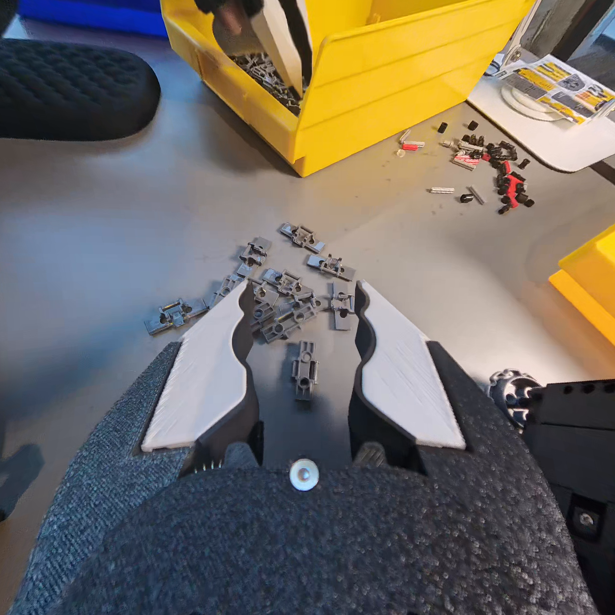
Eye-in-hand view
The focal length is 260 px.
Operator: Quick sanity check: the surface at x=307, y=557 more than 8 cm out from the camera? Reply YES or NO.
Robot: NO
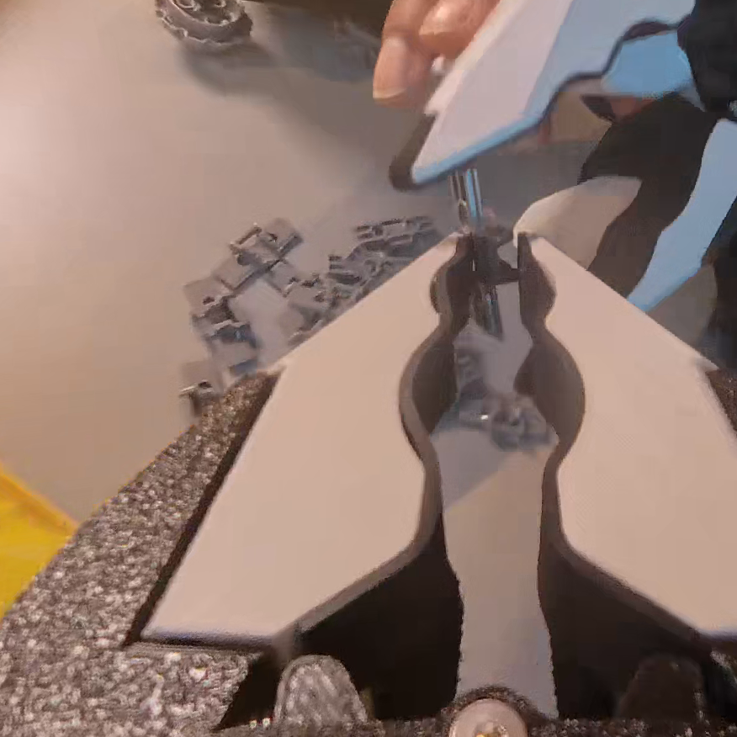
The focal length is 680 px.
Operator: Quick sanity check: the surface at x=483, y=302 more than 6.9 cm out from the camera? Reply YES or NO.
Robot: YES
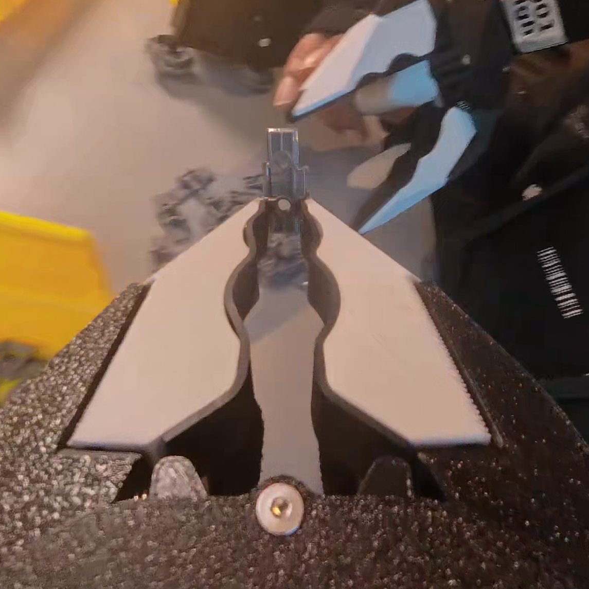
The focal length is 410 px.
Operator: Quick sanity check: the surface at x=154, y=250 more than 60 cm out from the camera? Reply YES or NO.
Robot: NO
